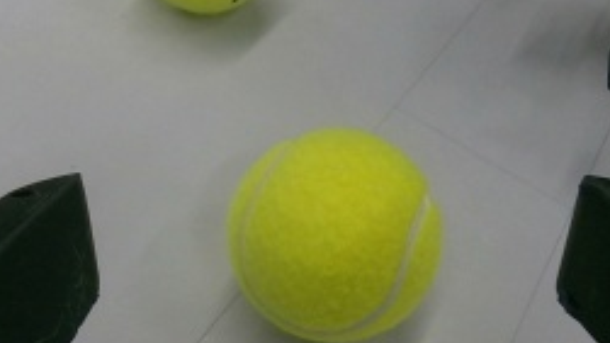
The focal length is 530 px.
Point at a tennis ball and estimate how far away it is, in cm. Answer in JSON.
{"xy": [334, 215], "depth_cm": 13.7}
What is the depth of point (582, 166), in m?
0.247
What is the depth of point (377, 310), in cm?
14.6
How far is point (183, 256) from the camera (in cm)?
19.2
